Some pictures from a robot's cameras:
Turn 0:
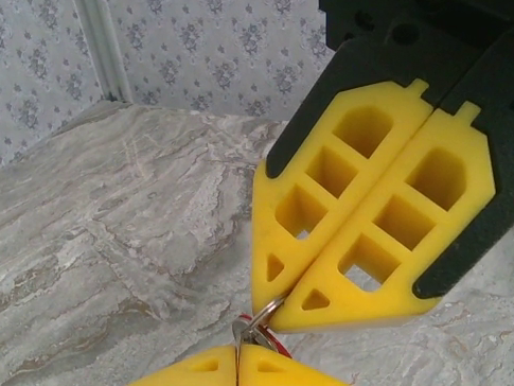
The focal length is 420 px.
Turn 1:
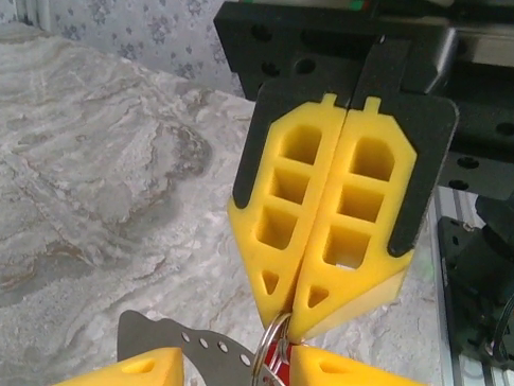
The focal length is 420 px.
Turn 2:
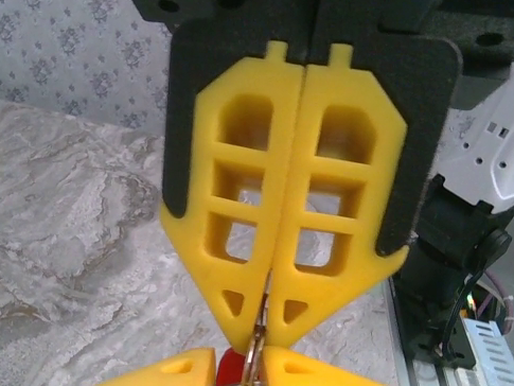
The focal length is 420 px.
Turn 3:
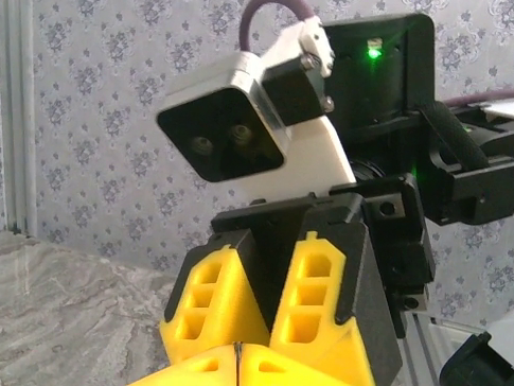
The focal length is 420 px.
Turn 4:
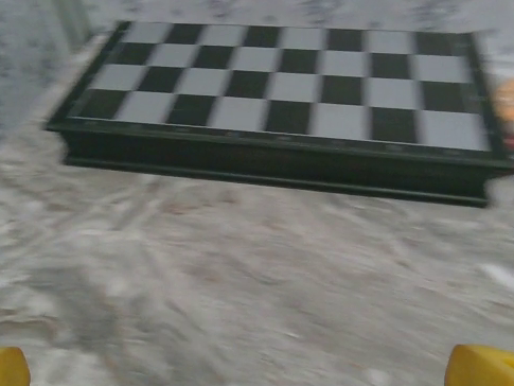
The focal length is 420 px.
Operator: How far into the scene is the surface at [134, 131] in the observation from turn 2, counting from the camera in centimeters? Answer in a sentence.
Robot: Looking through the camera, the surface at [134, 131] in the observation from turn 2 is about 68 centimetres away.
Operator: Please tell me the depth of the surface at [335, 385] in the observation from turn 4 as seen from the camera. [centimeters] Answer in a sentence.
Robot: The surface at [335, 385] in the observation from turn 4 is at a depth of 24 centimetres.
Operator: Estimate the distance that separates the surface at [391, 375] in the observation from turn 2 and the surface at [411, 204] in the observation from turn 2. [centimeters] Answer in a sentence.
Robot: distance from the surface at [391, 375] in the observation from turn 2 to the surface at [411, 204] in the observation from turn 2 is roughly 36 centimetres
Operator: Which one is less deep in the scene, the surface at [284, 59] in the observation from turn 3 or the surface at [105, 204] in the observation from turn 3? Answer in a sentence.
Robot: Out of the surface at [284, 59] in the observation from turn 3 and the surface at [105, 204] in the observation from turn 3, closest to the camera is the surface at [284, 59] in the observation from turn 3.
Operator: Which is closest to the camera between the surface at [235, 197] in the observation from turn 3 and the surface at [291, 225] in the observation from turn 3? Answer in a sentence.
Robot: From the camera's viewpoint, the closer of the surface at [235, 197] in the observation from turn 3 and the surface at [291, 225] in the observation from turn 3 is the surface at [291, 225] in the observation from turn 3.
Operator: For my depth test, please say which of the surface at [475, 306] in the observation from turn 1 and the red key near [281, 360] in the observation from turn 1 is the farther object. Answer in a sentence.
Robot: Depth comparison of the surface at [475, 306] in the observation from turn 1 and the red key near [281, 360] in the observation from turn 1: the farther is the surface at [475, 306] in the observation from turn 1.
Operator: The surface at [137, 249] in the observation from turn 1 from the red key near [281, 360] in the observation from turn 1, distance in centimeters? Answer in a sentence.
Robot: The real-world distance between the surface at [137, 249] in the observation from turn 1 and the red key near [281, 360] in the observation from turn 1 is approximately 30 centimetres.
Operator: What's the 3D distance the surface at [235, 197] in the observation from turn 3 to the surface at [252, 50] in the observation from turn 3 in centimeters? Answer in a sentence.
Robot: The distance separating the surface at [235, 197] in the observation from turn 3 and the surface at [252, 50] in the observation from turn 3 is roughly 25 centimetres.
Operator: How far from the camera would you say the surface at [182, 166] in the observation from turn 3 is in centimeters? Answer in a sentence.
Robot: From the lens, the surface at [182, 166] in the observation from turn 3 is about 74 centimetres away.
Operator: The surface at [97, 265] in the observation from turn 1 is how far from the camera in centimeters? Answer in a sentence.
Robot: The z-distance from the camera to the surface at [97, 265] in the observation from turn 1 is 36 centimetres.
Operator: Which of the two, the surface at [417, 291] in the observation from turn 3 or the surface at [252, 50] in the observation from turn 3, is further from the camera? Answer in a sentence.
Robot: For the surface at [417, 291] in the observation from turn 3 versus the surface at [252, 50] in the observation from turn 3, the deeper object is the surface at [252, 50] in the observation from turn 3.
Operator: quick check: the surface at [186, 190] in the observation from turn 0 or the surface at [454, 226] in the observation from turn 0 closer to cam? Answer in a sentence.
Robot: In the comparison between the surface at [186, 190] in the observation from turn 0 and the surface at [454, 226] in the observation from turn 0, the closer to the camera is the surface at [454, 226] in the observation from turn 0.
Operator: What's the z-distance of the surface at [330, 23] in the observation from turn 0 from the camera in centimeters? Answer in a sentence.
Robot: The surface at [330, 23] in the observation from turn 0 has a depth from the camera of 13 centimetres.
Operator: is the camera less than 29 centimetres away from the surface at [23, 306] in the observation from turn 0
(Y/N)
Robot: N
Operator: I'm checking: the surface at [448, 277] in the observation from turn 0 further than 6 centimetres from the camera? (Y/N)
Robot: Y
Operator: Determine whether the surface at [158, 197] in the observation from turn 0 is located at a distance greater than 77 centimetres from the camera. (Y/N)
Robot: N
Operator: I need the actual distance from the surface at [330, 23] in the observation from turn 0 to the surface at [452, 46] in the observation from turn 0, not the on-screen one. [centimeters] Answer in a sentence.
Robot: Between the surface at [330, 23] in the observation from turn 0 and the surface at [452, 46] in the observation from turn 0, the distance is 4 centimetres.
